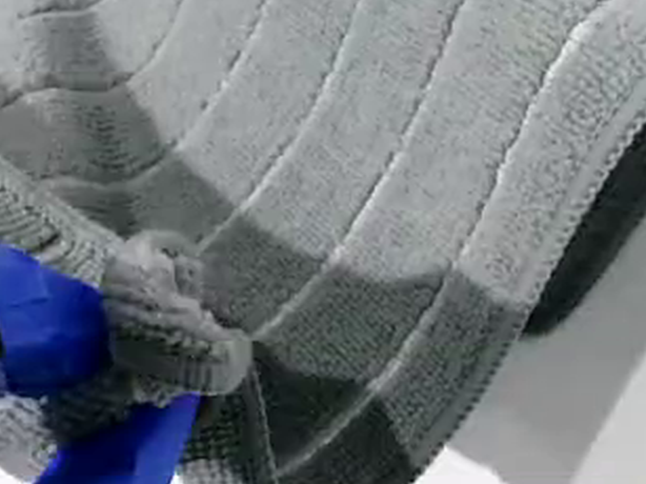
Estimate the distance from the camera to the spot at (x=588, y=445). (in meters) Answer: 0.201 m
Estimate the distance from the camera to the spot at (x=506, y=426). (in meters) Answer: 0.213 m
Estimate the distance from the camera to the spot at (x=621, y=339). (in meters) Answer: 0.191 m
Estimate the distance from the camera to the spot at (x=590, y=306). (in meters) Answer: 0.194 m
